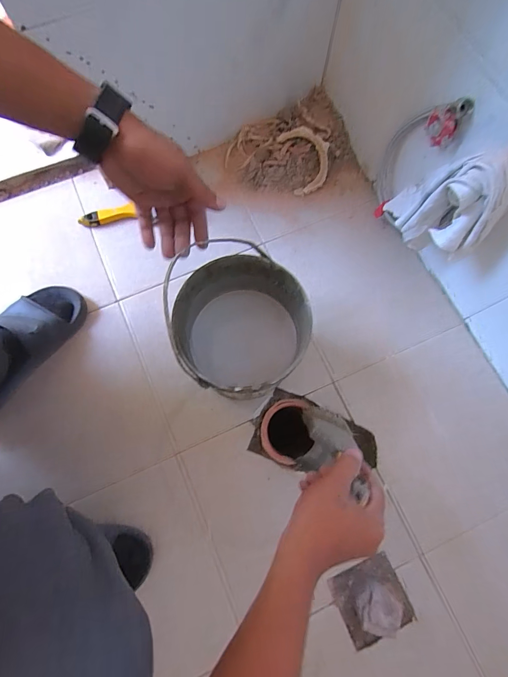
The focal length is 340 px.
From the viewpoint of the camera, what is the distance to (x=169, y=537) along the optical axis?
53.3 centimetres

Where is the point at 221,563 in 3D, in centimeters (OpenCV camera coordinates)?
(-5.2, 35.4, 52.8)

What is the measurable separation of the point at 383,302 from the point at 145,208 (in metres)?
0.455

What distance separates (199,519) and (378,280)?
1.743 feet

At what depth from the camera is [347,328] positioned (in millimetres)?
625

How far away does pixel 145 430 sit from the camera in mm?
571

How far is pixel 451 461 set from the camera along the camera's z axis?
57.7cm

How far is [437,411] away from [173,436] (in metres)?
0.463

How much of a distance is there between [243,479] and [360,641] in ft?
0.963

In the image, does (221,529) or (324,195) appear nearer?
(221,529)

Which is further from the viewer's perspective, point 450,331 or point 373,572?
point 450,331

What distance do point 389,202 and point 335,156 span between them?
0.608ft

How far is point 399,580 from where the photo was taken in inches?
21.05

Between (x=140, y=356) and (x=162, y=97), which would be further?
(x=162, y=97)

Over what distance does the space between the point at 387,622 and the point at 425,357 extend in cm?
41.6

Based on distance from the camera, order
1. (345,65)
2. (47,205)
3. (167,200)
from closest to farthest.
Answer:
(167,200), (345,65), (47,205)

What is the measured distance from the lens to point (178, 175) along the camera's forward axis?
332mm

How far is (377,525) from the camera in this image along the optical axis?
34.1 centimetres

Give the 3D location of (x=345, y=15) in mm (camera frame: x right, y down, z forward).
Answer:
(157, -552, 574)

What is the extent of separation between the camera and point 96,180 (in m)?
0.710

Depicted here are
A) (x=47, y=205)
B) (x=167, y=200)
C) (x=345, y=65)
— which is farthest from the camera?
(x=47, y=205)

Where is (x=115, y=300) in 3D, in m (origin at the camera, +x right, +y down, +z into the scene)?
(-0.263, -0.072, 0.637)

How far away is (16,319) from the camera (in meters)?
0.575
